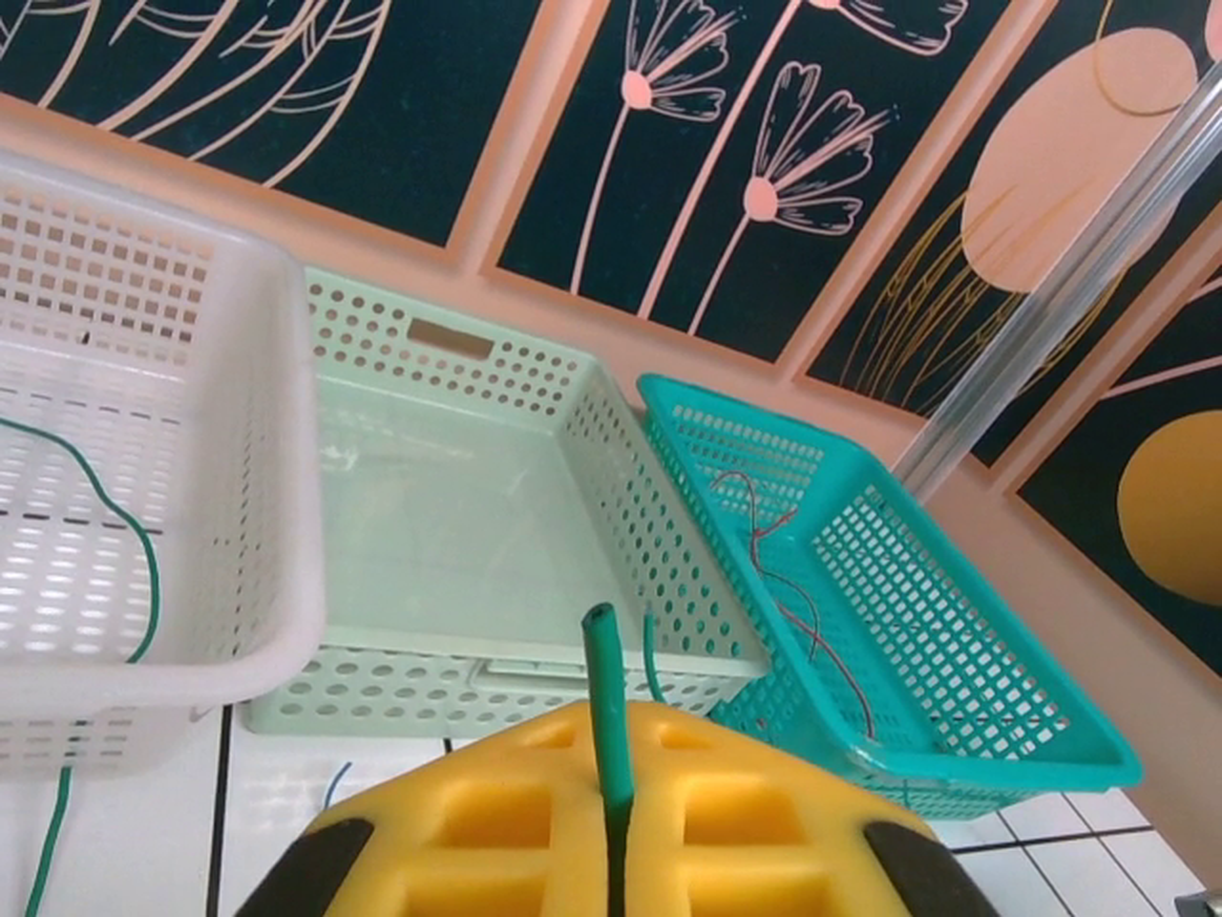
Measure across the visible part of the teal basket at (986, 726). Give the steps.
Real size ≈ 32.9 cm
Edges: (648, 419), (990, 810)
Apparent size = sqrt((990 - 648)^2 + (810 - 419)^2) = 519 px
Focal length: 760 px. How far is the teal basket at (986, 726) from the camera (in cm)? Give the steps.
Depth = focal length * real size / apparent size = 760 * 32.9 / 519 = 48.2 cm
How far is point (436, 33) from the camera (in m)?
0.496
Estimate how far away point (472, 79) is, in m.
0.519
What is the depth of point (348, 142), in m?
0.520
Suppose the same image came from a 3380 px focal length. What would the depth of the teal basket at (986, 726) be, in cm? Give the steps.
Depth = focal length * real size / apparent size = 3380 * 32.9 / 519 = 214.3 cm
